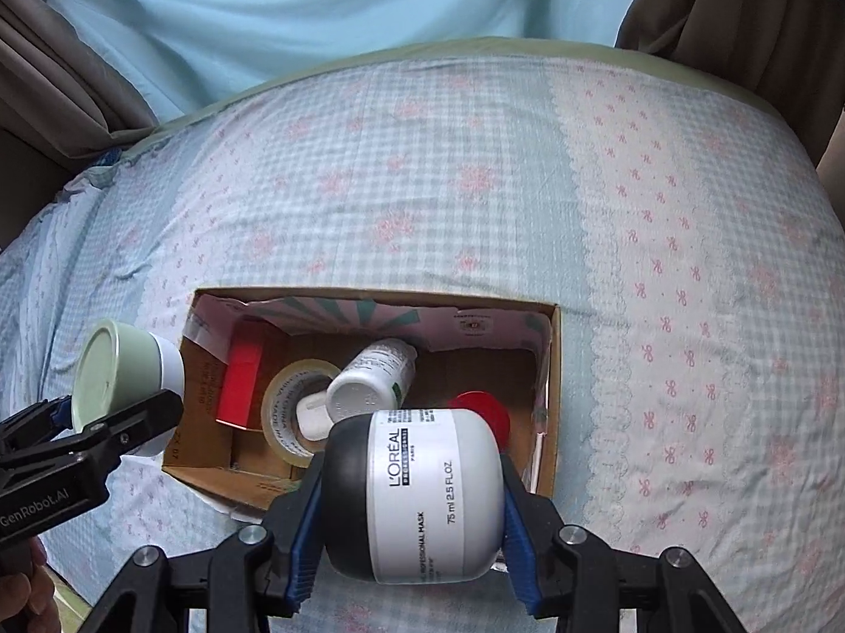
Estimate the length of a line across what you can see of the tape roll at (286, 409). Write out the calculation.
Real span ~ 9.0 cm
Edge pixels: (280, 459), (308, 359)
Span in the image = sqrt((308 - 280)**2 + (459 - 359)**2) = 104 px
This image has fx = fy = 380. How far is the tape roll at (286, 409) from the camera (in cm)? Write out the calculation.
Distance from the camera = focal length * real span / span in the image = 380 * 9.0 / 104 = 32.9 cm
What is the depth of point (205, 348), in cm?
31.0
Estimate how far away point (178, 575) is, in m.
0.06
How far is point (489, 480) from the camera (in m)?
0.09
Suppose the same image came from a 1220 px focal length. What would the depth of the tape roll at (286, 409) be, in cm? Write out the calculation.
Distance from the camera = focal length * real span / span in the image = 1220 * 9.0 / 104 = 105.6 cm
